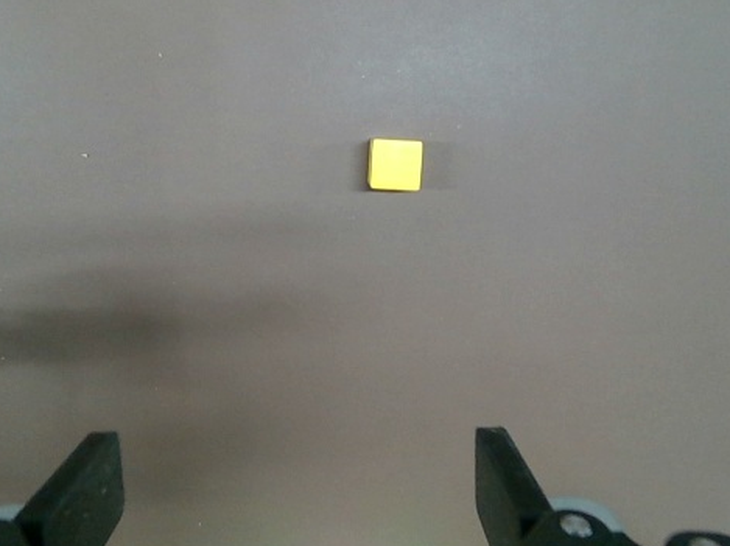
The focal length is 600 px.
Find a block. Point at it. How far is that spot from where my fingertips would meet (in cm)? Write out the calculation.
Where the fingertips would meet: pixel (298, 439), depth ~ 16.4 cm
Block: pixel (394, 159), depth ~ 61.6 cm
Forward = object depth - fingertip depth = 61.6 - 16.4 = 45.2 cm
Right of the fingertips ~ 6.8 cm
Down from the fingertips ~ -12.2 cm
Distance = sqrt(forward**2 + right**2 + down**2) = sqrt(45.2**2 + 6.8**2 + (-12.2)**2) = 47.3 cm
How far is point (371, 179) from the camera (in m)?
0.62
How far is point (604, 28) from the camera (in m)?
0.63
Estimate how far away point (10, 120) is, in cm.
65.0
